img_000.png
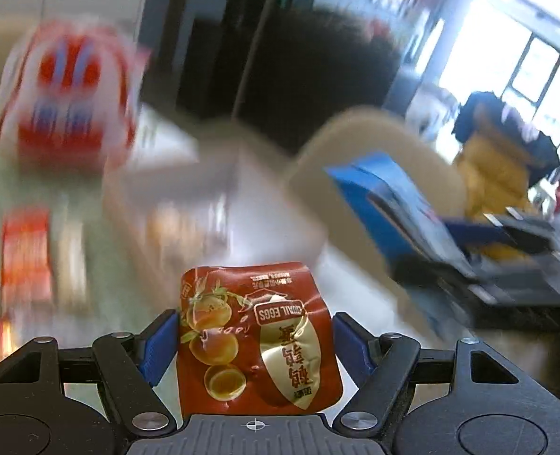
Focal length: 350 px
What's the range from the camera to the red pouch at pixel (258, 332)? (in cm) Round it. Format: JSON {"value_cm": 13}
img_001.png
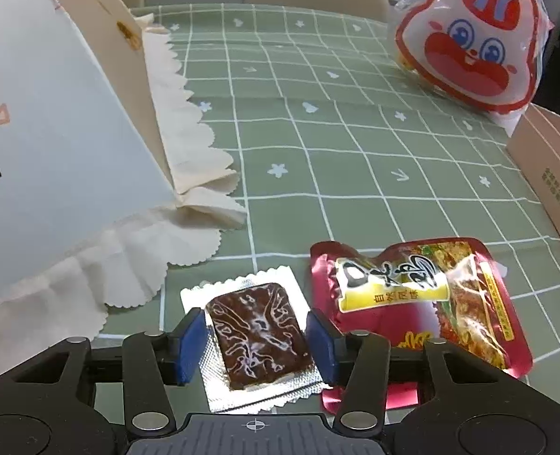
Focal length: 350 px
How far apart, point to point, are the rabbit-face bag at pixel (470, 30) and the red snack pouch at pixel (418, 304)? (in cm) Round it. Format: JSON {"value_cm": 37}
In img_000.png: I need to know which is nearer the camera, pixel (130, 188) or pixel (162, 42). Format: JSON {"value": "pixel (130, 188)"}
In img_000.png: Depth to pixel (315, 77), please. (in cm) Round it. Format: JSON {"value_cm": 208}
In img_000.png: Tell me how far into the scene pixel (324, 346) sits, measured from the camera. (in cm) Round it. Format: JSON {"value_cm": 13}
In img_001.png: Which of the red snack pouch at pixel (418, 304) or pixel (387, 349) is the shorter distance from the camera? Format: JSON {"value": "pixel (387, 349)"}
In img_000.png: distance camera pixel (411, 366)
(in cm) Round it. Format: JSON {"value_cm": 8}
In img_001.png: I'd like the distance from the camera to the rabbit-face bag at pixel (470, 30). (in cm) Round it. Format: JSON {"value_cm": 34}
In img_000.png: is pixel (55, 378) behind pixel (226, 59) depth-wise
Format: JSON {"value": false}
